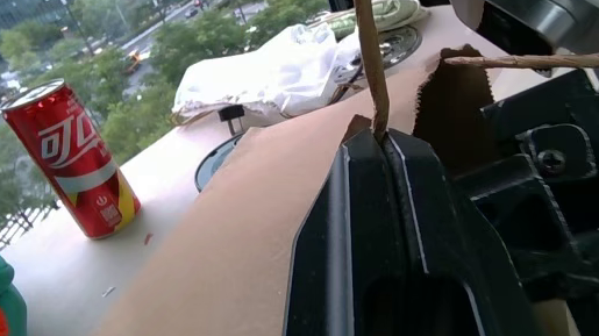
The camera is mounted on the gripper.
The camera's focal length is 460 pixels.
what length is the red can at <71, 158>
6.0 in
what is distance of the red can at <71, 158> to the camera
16.3 in
